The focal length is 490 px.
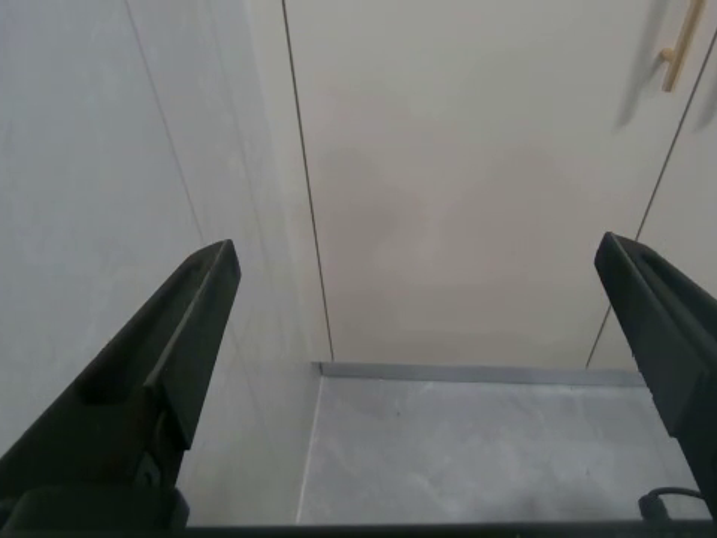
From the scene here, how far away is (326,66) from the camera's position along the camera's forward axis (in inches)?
18.24

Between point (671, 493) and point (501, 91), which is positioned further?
point (671, 493)

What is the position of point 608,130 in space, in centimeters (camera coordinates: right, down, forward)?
(26.2, -14.5, 49.1)

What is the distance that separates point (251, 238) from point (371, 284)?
232 millimetres

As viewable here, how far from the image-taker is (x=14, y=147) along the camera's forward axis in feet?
0.610

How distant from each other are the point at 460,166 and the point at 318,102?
0.165 m

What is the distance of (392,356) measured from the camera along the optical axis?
75.2 centimetres

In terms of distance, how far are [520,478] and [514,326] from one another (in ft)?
0.818

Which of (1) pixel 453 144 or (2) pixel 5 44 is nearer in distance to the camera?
(2) pixel 5 44

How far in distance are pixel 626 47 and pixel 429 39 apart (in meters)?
0.185

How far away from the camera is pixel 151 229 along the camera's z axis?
282mm

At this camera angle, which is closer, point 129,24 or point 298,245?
point 129,24

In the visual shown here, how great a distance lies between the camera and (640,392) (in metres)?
0.801

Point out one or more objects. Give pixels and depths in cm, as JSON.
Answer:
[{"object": "floor", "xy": [475, 447], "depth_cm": 77.6}]

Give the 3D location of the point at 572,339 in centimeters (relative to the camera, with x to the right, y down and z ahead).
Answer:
(32.1, 10.6, 70.5)

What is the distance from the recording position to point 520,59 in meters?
0.451

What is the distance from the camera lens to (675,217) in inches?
21.69

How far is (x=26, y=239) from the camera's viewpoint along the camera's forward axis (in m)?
0.195
